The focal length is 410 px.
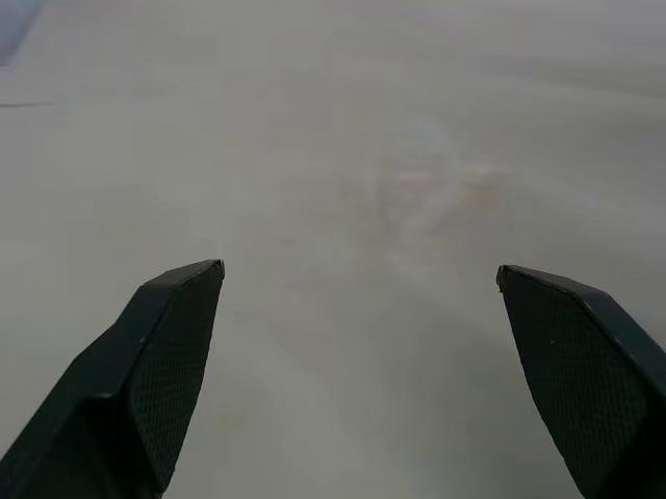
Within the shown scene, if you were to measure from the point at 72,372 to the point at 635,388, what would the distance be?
8.1cm

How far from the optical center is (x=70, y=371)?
0.188ft

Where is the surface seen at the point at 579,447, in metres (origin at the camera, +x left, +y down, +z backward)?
(-0.042, 0.034, -0.069)

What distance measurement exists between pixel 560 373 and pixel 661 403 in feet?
0.07

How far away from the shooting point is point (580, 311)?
7.1 cm

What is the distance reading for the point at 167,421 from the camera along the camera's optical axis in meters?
0.07

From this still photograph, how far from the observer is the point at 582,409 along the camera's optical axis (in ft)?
0.23

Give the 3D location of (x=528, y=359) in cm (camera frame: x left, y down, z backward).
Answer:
(-4.2, 2.3, -8.7)

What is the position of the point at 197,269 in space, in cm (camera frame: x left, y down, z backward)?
(2.9, 0.4, -8.6)

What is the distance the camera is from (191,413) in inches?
2.95

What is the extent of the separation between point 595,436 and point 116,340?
0.254 feet

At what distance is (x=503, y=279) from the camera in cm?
9.9

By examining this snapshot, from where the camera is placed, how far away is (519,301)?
9.2cm

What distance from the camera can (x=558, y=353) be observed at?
7.6cm

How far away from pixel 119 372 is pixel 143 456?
14 millimetres

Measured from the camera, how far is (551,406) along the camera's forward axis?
0.254 ft

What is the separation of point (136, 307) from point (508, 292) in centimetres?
8.0

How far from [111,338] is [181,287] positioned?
0.01m
